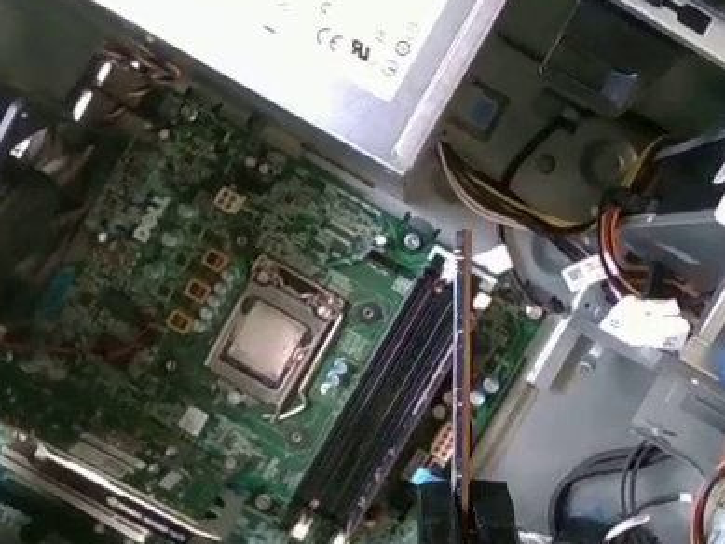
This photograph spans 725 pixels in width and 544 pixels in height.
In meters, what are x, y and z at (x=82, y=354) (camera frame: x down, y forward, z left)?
(0.044, 0.392, 0.146)

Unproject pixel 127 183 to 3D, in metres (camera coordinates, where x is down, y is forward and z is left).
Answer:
(-0.046, 0.388, 0.121)

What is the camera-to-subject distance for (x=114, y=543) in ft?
1.276

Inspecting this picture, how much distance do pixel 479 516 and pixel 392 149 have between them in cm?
12.8

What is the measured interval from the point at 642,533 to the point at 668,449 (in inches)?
2.61

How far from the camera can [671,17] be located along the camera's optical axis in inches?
8.70

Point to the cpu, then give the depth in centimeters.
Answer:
(259, 349), 38.1 centimeters

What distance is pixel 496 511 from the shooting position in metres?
0.147

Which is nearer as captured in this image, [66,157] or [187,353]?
[66,157]

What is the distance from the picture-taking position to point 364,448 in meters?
0.378

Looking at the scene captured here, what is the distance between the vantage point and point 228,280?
37.8 cm

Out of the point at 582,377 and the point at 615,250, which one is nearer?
the point at 615,250

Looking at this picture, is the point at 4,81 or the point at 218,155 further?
the point at 218,155

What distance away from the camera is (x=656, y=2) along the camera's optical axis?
22.0 centimetres

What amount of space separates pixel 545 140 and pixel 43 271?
0.823ft

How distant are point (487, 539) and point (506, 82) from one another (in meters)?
0.295

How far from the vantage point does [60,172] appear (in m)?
0.297

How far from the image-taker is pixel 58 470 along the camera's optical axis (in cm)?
32.2
